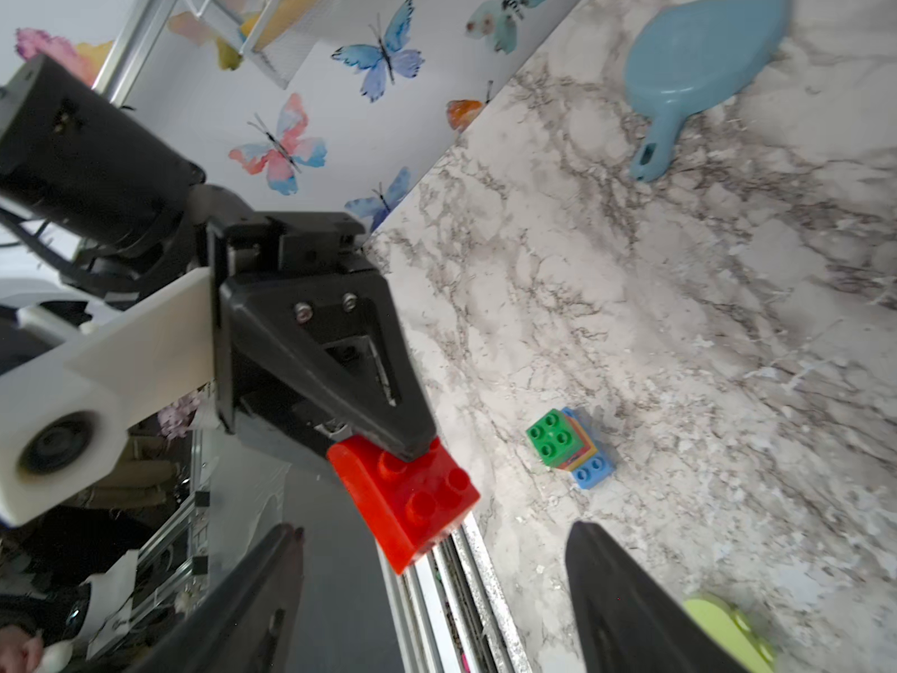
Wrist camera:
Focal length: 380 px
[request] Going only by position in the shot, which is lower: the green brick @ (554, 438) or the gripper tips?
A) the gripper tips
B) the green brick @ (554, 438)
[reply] A
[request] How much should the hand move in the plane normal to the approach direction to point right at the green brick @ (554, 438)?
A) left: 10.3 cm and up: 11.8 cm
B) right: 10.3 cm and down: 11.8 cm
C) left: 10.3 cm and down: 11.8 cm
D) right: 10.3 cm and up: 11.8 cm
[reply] B
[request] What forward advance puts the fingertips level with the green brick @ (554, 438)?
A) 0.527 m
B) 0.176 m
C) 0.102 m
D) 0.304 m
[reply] B
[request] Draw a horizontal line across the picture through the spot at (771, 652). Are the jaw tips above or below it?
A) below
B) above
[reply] B
